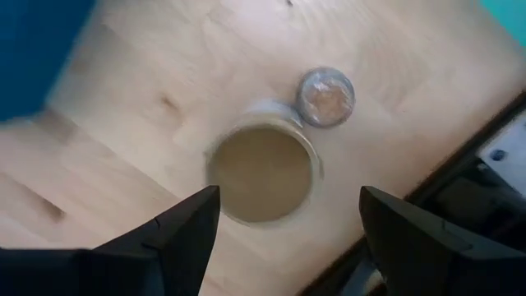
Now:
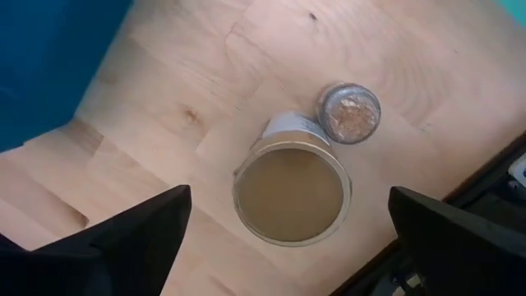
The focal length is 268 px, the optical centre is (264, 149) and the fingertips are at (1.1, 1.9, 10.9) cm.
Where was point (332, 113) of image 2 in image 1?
[307, 97]
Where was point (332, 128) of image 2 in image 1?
[307, 112]
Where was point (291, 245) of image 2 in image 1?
[259, 226]
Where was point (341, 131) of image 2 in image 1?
[316, 115]
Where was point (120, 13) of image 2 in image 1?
out of view
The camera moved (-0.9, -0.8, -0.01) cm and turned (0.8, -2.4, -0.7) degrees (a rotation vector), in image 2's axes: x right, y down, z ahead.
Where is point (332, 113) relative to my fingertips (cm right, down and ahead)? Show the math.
In image 1: (307, 97)
Lens distortion: small
Without the rotation = (307, 97) rotated by (-0.8, 2.4, 0.7) degrees = (319, 101)
Disparity in x = 319 - 332 = -13 px
Pixels from centre = 319 - 264 = 55 px
Depth = (focal length × move right - pixels from centre × move ahead) / disparity = (268 × (-0.9) - 55 × (-0.01)) / (-13) = (-241.2 - (-0.55)) / (-13) = -240.65 / (-13) = 18.5 cm
Right of the camera = (x - centre x) × depth / focal length = (332 - 264) × 18.5 / 268 = 4.7 cm
Down from the camera = (y - centre y) × depth / focal length = (113 - 149) × 18.5 / 268 = -2.5 cm
From the fingertips = (right, down, depth) - fingertips = (4.7, -2.5, 18.5) - (1.1, 1.9, 10.9) = (3.6, -4.4, 7.6) cm
Would closing now pinch that exact spot? no
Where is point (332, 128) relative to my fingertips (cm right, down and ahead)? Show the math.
In image 1: (307, 112)
Lens distortion: small
Without the rotation = (307, 112) rotated by (-0.8, 2.4, 0.7) degrees = (319, 116)
Disparity in x = 319 - 332 = -13 px
Pixels from centre = 319 - 264 = 55 px
Depth = (focal length × move right - pixels from centre × move ahead) / disparity = (268 × (-0.9) - 55 × (-0.01)) / (-13) = (-241.2 - (-0.55)) / (-13) = -240.65 / (-13) = 18.5 cm
Right of the camera = (x - centre x) × depth / focal length = (332 - 264) × 18.5 / 268 = 4.7 cm
Down from the camera = (y - centre y) × depth / focal length = (128 - 149) × 18.5 / 268 = -1.4 cm
From the fingertips = (right, down, depth) - fingertips = (4.7, -1.4, 18.5) - (1.1, 1.9, 10.9) = (3.6, -3.3, 7.6) cm
Would closing now pinch that exact spot? no
